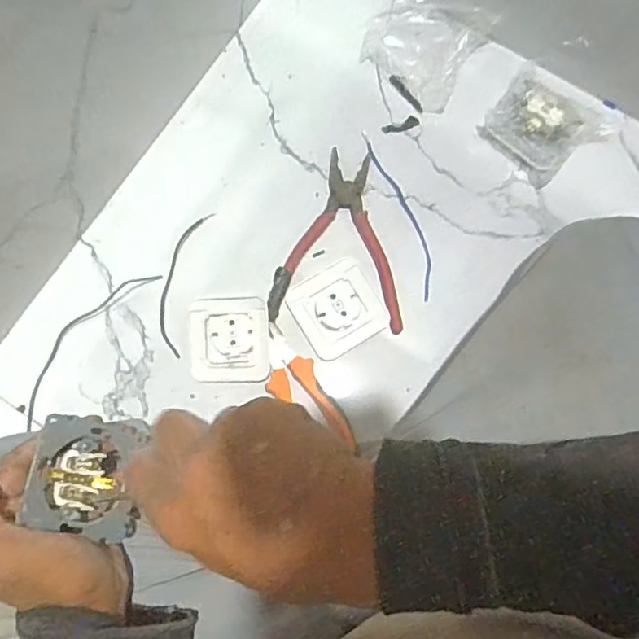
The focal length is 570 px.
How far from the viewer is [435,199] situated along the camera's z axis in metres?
0.580

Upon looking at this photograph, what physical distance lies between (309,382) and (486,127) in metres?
0.321

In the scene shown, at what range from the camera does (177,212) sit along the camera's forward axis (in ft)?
1.876

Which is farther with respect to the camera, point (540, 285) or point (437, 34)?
point (437, 34)

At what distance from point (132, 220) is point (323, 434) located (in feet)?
1.272

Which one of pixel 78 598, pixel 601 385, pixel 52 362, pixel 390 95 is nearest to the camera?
pixel 78 598

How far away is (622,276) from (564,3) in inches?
11.96

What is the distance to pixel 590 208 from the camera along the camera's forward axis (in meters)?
0.582

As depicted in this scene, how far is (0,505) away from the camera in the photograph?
0.337 m

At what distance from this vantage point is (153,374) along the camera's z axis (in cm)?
54.6

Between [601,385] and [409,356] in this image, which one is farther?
[409,356]

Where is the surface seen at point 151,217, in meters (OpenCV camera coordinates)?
(-0.169, -0.102, 0.570)

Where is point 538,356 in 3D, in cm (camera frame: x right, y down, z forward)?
(16.7, 2.8, 43.4)

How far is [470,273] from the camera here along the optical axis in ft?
1.885

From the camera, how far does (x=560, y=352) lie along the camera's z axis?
0.430 metres

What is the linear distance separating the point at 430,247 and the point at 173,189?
267mm

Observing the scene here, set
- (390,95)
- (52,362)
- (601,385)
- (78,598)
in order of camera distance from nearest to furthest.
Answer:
(78,598)
(601,385)
(52,362)
(390,95)

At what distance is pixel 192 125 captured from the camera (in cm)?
59.6

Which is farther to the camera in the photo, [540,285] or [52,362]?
[52,362]

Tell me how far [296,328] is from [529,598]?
33.0 cm

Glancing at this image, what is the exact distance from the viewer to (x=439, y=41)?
605mm

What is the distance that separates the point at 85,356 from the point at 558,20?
582 mm

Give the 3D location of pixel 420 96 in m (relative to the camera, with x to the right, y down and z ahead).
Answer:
(0.106, -0.234, 0.594)
